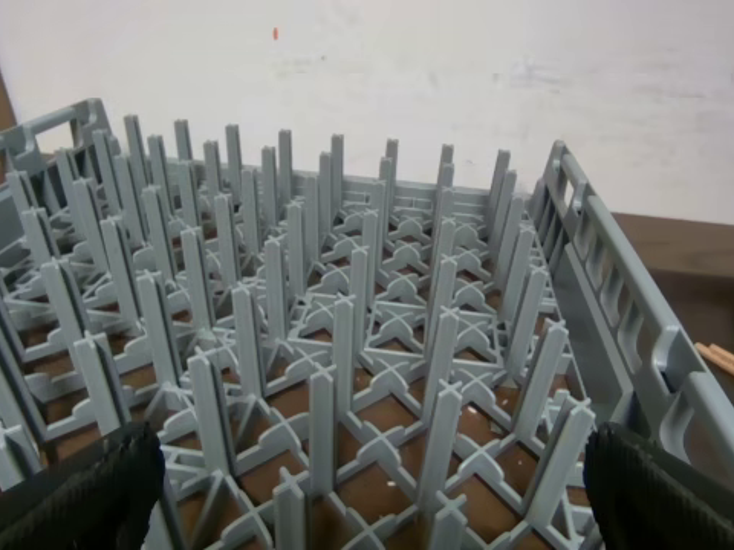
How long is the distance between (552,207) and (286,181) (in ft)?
0.851

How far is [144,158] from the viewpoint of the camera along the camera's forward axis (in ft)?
1.720

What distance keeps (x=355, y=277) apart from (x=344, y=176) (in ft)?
0.870

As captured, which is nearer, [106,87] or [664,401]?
[664,401]

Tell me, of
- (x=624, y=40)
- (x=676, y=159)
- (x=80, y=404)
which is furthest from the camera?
(x=676, y=159)

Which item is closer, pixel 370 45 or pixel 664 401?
pixel 664 401

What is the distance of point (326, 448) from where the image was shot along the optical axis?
0.749 feet

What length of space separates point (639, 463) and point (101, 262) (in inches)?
16.32

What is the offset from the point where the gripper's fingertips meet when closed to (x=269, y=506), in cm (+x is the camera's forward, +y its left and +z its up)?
(13.6, 4.5, -7.4)

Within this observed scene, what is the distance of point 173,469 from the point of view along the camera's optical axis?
25.0 cm

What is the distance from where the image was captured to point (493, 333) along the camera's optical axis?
1.165 ft

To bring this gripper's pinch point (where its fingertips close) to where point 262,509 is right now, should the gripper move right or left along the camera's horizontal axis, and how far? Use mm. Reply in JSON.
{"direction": "left", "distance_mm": 48}

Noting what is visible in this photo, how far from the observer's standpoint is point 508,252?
414mm

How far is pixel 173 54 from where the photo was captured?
1.849ft

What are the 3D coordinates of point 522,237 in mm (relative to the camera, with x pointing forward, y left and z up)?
(333, -104, 25)

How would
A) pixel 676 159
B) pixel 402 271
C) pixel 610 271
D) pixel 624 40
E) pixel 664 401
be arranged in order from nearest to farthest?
pixel 664 401 < pixel 610 271 < pixel 402 271 < pixel 624 40 < pixel 676 159

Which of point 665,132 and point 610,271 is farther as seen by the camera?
point 665,132

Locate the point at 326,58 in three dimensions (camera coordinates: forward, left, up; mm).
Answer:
(544, 44, 237)

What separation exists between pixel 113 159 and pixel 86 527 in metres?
0.491

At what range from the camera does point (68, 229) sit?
17.65 inches

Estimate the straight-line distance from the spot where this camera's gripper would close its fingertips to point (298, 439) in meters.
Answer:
0.184

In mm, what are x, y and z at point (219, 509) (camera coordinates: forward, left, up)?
(241, 72, -115)

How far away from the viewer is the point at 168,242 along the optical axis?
0.401 m

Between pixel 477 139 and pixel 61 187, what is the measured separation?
439 mm

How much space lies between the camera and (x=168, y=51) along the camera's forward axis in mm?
563

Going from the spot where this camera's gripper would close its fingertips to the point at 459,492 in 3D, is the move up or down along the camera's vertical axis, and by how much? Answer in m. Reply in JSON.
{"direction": "down", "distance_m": 0.080}

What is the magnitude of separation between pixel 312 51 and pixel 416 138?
14.9 cm
